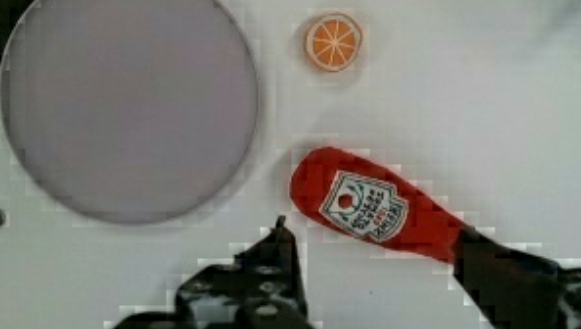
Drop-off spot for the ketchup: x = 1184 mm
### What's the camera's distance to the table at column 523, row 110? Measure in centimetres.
61.8 cm

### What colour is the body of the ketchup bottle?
Red

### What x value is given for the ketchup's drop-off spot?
1184 mm

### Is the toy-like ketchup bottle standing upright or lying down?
Lying down

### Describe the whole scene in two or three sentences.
A red ketchup bottle with a pale label lies on a white surface, with a small orange-slice item above it. A large round greyish-purple disc or plate sits at the upper left. Black gripper fingers reach in from the bottom of the view, one of them by the narrow end of the bottle.

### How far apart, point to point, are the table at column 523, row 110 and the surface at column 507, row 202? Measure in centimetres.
9.4 cm

